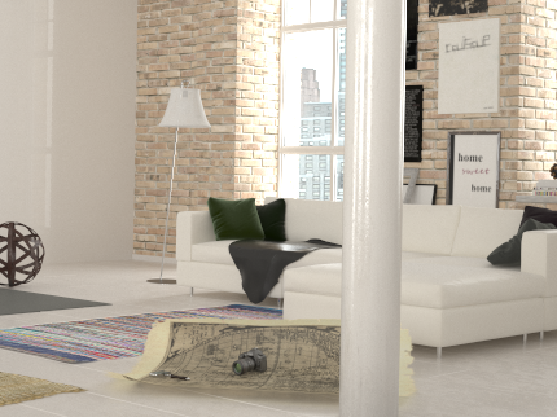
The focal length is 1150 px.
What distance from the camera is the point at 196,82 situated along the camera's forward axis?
12107 millimetres

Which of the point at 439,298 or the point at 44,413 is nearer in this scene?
the point at 44,413

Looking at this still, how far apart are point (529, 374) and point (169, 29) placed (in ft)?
24.3

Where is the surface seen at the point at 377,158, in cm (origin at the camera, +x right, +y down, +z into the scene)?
(39, -20, 461)

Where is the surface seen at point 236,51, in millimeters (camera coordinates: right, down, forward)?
(-435, -1601, 11703)

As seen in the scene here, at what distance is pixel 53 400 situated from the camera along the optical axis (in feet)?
16.2

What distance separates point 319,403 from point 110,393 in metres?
0.93

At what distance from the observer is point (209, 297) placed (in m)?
9.16

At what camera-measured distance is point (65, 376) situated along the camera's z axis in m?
5.53

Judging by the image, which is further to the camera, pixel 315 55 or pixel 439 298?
pixel 315 55

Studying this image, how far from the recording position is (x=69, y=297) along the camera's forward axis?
8896 mm

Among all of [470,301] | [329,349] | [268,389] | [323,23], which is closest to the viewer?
[268,389]

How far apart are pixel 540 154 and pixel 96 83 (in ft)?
16.1

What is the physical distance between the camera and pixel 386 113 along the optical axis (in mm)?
4610

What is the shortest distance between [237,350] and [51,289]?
12.4 feet

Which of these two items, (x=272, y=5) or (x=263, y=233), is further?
(x=272, y=5)

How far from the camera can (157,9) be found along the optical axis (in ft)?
41.0

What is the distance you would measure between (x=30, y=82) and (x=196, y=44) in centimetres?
178

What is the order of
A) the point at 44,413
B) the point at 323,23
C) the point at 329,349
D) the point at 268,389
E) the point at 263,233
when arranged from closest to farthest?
1. the point at 44,413
2. the point at 268,389
3. the point at 329,349
4. the point at 263,233
5. the point at 323,23

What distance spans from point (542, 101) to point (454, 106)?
0.72m

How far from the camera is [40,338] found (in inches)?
263

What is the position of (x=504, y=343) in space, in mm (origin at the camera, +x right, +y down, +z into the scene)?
(1342, 807, 7047)

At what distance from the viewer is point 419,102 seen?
10.2 metres
